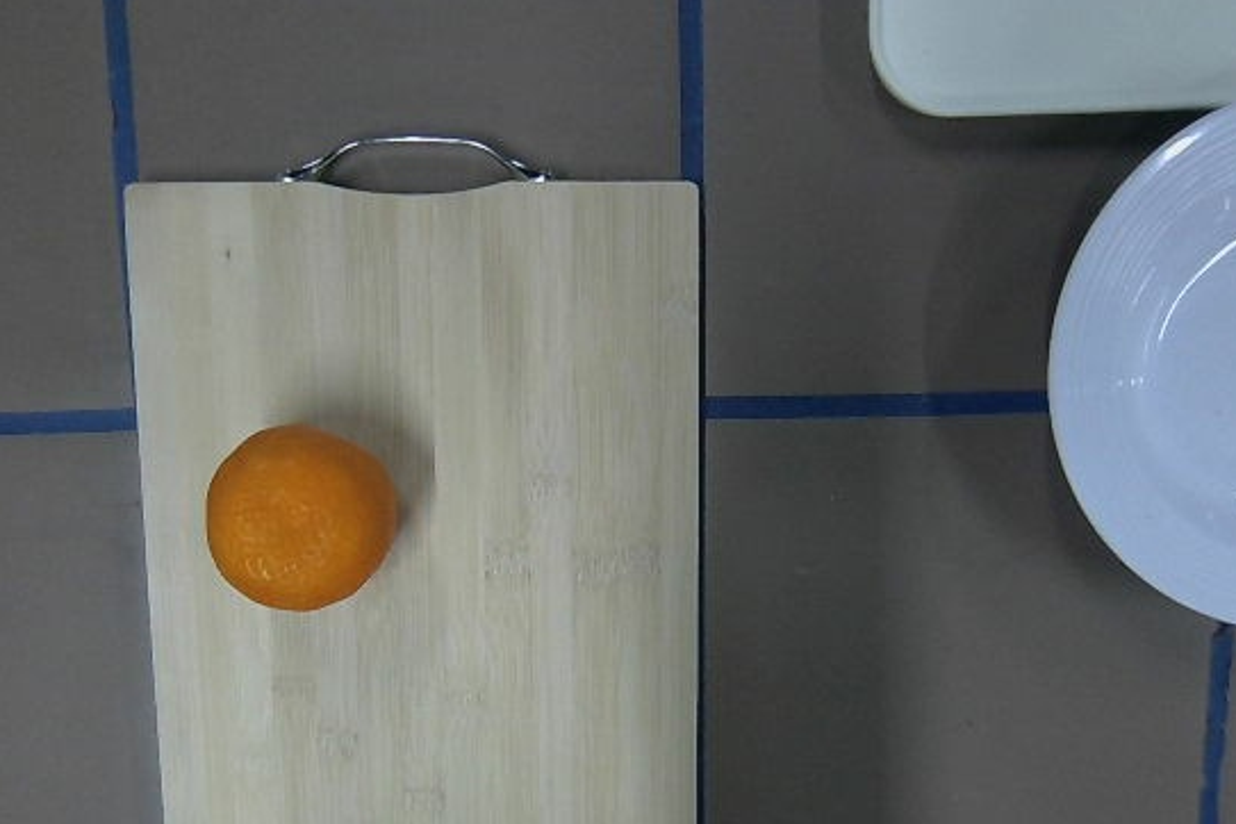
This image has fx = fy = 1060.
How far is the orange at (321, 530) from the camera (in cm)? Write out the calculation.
Actual span: about 6.9 cm
Opposite edges: (213, 476), (380, 560)
Span in pixels = sqrt((380 - 213)^2 + (560 - 476)^2) = 187 px
Distance from the camera = focal length * actual span / span in pixels = 1060 * 6.9 / 187 = 39.1 cm
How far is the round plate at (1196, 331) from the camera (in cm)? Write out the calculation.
Actual span: about 19.6 cm
Opposite edges: (1195, 124), (1195, 608)
Span in pixels = 608 - 124 = 484 px
Distance from the camera = focal length * actual span / span in pixels = 1060 * 19.6 / 484 = 42.9 cm
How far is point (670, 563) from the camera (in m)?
0.462
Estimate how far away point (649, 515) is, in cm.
45.8
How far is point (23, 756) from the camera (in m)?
0.487
